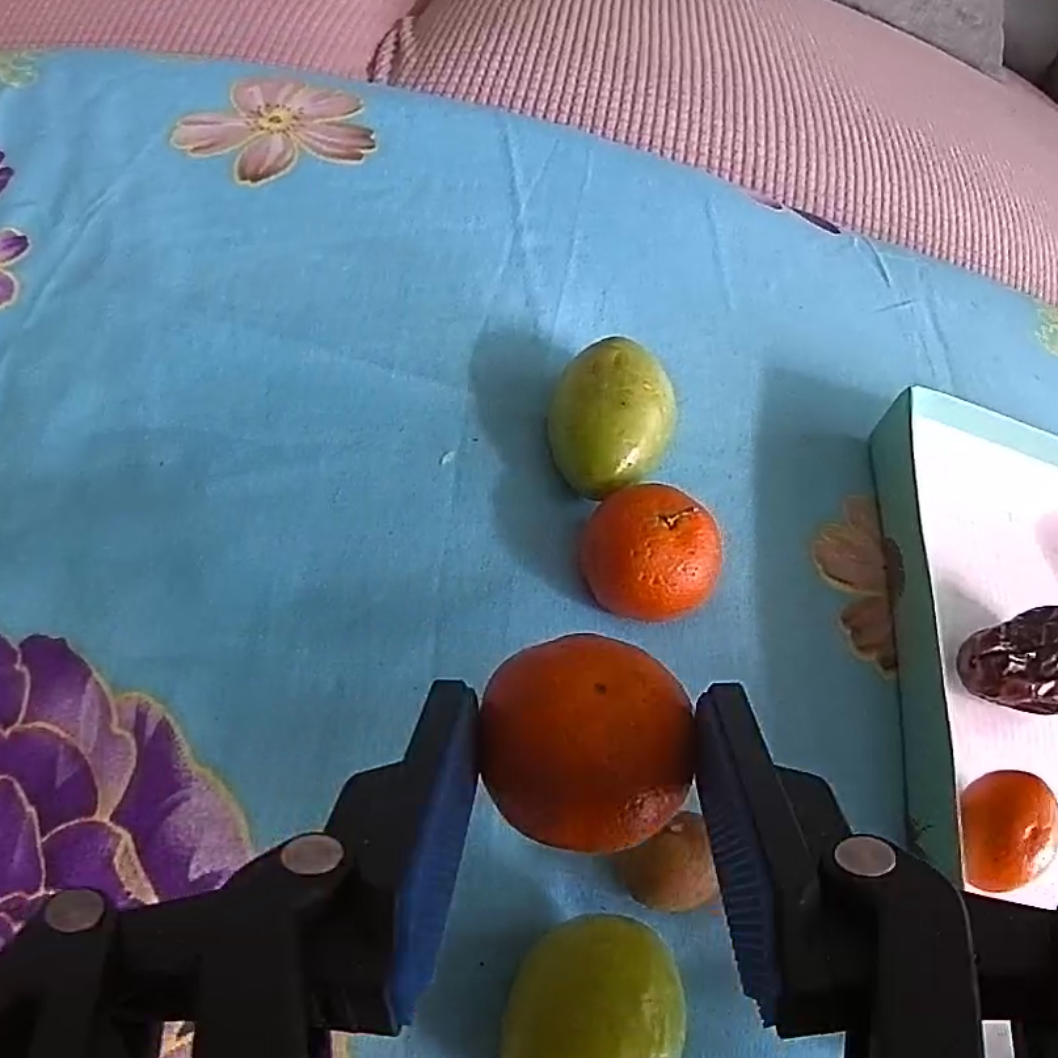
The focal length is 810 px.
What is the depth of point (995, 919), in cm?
6.8
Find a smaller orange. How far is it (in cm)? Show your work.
Position in the image: (650, 552)
Edges: (578, 553), (723, 553)
Size in pixels = 723 - 578 = 145 px
Real size: about 3.9 cm
Depth = focal length * real size / size in pixels = 810 * 3.9 / 145 = 21.8 cm
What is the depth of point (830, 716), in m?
0.222
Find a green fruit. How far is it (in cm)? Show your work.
Position in the image: (611, 417)
Edges: (547, 441), (674, 388)
Size in pixels = sqrt((674 - 547)^2 + (441 - 388)^2) = 138 px
Real size: about 4.1 cm
Depth = focal length * real size / size in pixels = 810 * 4.1 / 138 = 24.1 cm
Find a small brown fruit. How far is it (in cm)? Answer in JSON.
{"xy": [670, 863], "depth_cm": 16.6}
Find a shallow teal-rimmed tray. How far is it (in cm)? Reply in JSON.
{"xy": [896, 565], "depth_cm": 24.6}
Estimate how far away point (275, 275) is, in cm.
25.3
